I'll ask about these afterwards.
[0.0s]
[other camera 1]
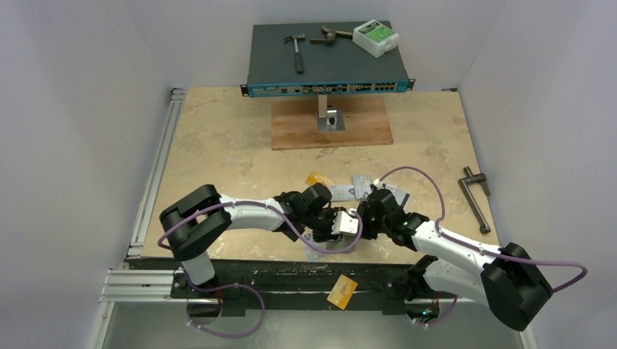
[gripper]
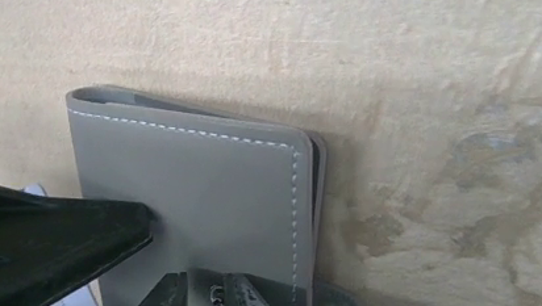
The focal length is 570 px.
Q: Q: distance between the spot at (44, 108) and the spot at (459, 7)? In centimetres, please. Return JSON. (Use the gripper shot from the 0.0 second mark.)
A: {"estimate_cm": 13.4}
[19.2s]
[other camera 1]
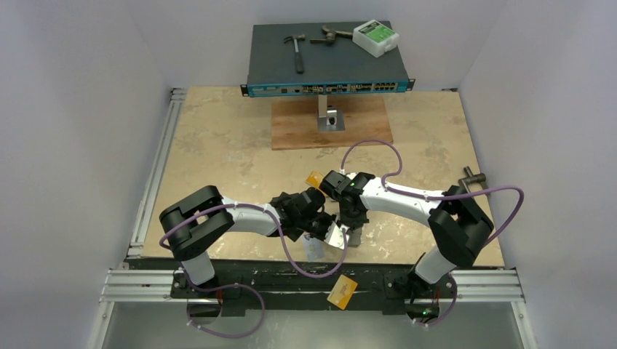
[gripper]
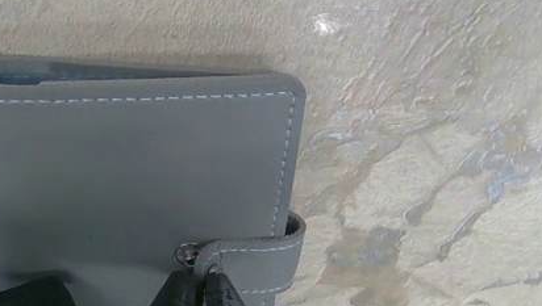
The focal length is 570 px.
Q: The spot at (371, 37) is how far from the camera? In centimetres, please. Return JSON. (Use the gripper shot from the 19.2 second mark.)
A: {"estimate_cm": 14.6}
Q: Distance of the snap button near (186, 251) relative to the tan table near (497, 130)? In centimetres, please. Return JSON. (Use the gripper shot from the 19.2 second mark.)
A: {"estimate_cm": 9.4}
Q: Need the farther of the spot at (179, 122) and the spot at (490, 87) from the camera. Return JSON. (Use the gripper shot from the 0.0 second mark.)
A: {"estimate": "spot at (179, 122)"}
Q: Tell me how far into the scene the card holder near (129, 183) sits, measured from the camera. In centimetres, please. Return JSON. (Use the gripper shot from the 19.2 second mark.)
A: {"estimate_cm": 14.0}
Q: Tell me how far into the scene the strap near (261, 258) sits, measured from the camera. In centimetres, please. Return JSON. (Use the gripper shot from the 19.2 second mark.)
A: {"estimate_cm": 15.6}
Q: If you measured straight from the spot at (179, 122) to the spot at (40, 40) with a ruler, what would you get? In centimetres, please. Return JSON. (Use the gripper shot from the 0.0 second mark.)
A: {"estimate_cm": 6.7}
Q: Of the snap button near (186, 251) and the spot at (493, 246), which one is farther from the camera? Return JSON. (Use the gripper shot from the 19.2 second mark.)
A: {"estimate": "spot at (493, 246)"}
